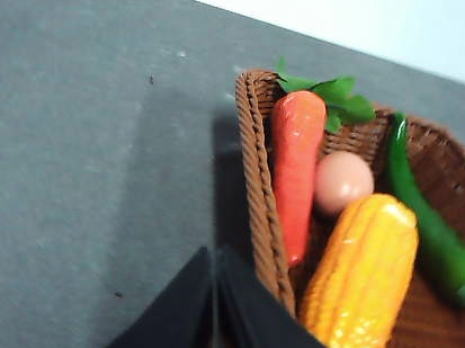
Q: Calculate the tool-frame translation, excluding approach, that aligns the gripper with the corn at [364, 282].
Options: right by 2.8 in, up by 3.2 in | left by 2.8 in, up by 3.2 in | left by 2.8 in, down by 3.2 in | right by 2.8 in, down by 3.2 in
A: right by 2.8 in, down by 3.2 in
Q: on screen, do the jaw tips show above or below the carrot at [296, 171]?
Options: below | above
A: below
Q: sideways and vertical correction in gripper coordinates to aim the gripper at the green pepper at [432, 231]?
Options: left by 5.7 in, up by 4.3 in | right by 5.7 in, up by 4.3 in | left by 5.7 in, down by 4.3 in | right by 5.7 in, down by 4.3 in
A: right by 5.7 in, down by 4.3 in
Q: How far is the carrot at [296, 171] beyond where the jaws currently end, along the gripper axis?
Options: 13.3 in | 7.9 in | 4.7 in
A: 7.9 in
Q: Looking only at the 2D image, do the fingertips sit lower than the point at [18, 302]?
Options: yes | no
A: no
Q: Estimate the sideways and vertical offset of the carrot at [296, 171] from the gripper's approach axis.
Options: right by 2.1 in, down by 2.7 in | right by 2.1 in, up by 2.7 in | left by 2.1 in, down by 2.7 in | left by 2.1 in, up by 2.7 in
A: right by 2.1 in, down by 2.7 in
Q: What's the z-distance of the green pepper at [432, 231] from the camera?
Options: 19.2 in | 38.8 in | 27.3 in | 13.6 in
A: 13.6 in
